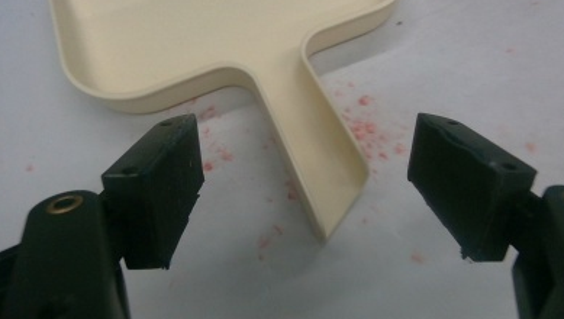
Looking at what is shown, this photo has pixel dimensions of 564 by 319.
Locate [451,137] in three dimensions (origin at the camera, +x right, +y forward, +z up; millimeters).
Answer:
(48, 87, 6)

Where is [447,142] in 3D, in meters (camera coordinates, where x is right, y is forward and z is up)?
(0.047, 0.087, 0.005)

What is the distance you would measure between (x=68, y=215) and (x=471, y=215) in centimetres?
9.5

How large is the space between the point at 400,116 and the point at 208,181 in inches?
3.70

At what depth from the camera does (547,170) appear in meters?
0.14

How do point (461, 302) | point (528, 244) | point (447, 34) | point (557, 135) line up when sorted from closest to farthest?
point (528, 244) < point (461, 302) < point (557, 135) < point (447, 34)

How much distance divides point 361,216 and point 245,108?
74 millimetres

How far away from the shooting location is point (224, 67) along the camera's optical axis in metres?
0.14

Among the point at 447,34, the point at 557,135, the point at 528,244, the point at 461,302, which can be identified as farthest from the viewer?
the point at 447,34

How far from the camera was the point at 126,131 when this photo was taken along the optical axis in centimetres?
15.3

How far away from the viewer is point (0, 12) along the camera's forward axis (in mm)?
180

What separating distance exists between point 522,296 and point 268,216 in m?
0.09

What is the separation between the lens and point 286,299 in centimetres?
12.1

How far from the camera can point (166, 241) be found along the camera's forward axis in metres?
0.08

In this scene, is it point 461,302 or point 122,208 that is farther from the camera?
point 461,302

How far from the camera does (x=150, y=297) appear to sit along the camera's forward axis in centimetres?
12.4

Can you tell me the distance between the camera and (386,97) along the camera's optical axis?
0.15m

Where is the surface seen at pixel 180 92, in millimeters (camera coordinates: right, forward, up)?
(-47, 147, 31)

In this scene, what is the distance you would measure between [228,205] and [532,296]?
10.4cm

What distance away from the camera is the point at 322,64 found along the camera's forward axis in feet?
0.52

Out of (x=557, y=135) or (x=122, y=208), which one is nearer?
(x=122, y=208)

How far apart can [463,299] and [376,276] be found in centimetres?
3.4

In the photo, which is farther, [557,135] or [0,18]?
[0,18]
